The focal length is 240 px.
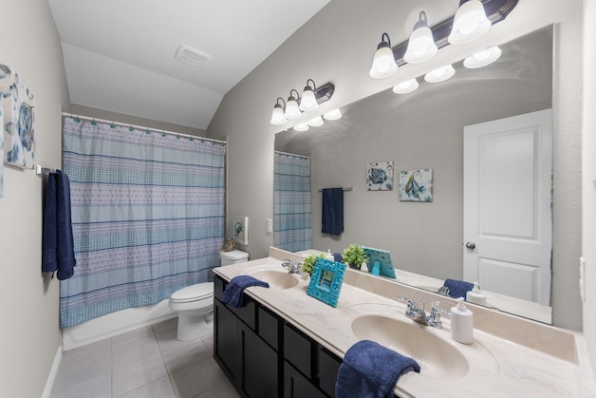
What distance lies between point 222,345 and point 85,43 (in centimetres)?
280

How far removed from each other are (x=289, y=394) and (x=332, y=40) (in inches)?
81.7

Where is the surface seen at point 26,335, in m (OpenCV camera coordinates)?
(-1.31, 0.66, 1.14)

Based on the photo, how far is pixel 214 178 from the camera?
2885 millimetres

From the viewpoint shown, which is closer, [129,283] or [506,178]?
[506,178]

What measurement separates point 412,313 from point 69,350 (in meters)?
2.79

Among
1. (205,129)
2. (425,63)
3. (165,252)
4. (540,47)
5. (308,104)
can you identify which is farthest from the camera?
(205,129)

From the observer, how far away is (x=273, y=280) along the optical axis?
176cm

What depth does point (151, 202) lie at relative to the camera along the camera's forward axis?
8.04 ft

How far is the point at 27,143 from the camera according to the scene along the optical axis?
43.0 inches

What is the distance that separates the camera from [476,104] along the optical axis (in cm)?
100

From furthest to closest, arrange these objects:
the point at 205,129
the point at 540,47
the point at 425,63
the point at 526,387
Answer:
the point at 205,129 → the point at 425,63 → the point at 540,47 → the point at 526,387

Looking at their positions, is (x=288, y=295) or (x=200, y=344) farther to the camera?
(x=200, y=344)

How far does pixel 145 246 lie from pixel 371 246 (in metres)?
2.24

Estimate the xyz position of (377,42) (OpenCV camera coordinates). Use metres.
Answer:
(0.45, -0.90, 1.36)

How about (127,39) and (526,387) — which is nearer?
(526,387)

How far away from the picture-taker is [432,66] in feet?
3.76

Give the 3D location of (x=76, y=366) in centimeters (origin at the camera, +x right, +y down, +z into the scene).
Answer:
(-174, 131, 184)

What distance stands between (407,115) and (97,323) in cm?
303

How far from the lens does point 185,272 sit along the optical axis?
8.70 feet

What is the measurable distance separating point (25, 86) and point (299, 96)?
1.54m

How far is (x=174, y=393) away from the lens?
158cm

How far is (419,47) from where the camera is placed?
106 cm
